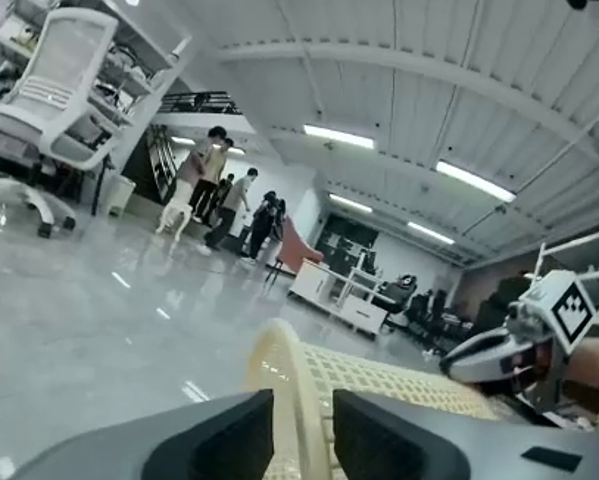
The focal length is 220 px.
<question>Distance of the spot at (459, 174) from the lens?</question>
<answer>9 ft</answer>
<question>whats closer to the camera the spot at (417, 133) or the spot at (202, 373)</question>
<answer>the spot at (202, 373)</answer>
<question>Please tell me the depth of the spot at (374, 224) as seen from the camera.</question>
<answer>19 ft</answer>
<question>From this vantage point, how far off is the spot at (303, 253)?</question>
<answer>9 ft</answer>
